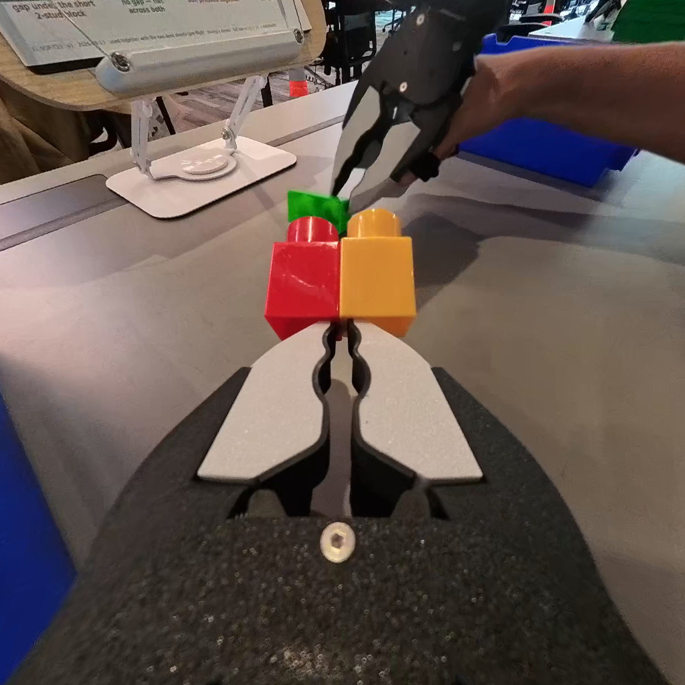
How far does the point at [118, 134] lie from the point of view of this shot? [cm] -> approximately 126.1 centimeters
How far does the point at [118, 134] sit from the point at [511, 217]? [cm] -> approximately 168.6 centimeters
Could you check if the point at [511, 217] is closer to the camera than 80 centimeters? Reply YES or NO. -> YES
